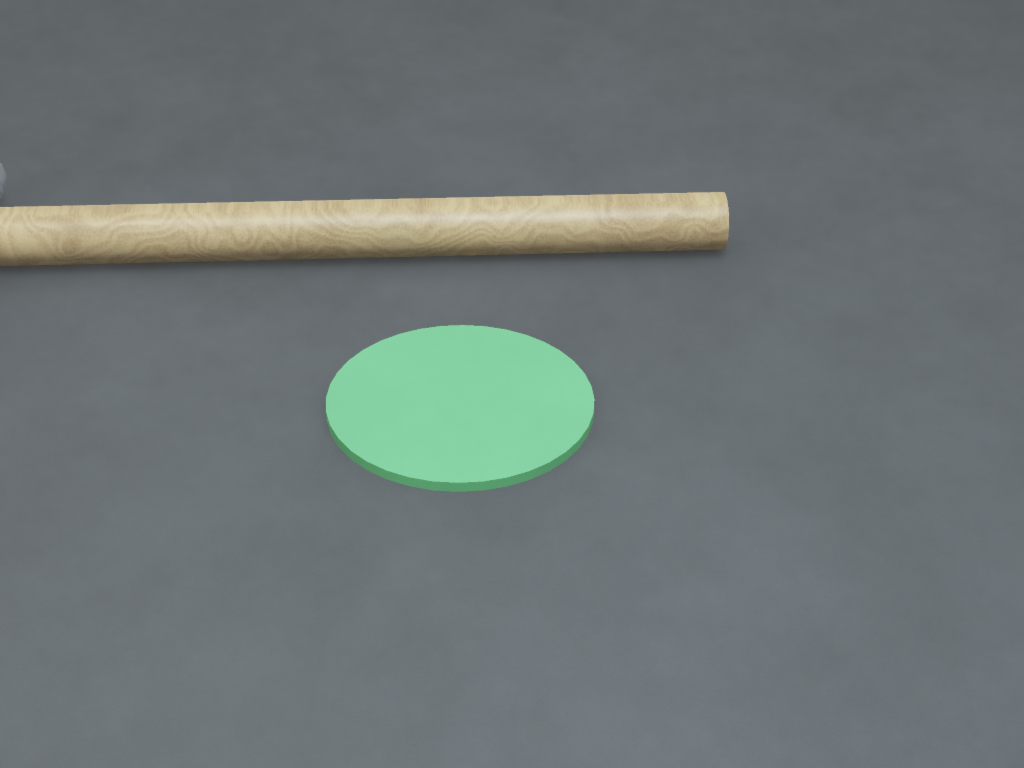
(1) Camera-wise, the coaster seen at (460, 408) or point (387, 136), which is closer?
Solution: the coaster seen at (460, 408)
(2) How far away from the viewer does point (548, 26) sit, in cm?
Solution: 89.4 centimeters
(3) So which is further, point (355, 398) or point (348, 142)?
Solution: point (348, 142)
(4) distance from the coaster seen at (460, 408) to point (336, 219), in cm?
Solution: 12.2 centimeters
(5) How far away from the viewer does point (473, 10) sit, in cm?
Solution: 91.1 centimeters
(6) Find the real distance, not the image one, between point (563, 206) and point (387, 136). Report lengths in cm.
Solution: 14.2 centimeters
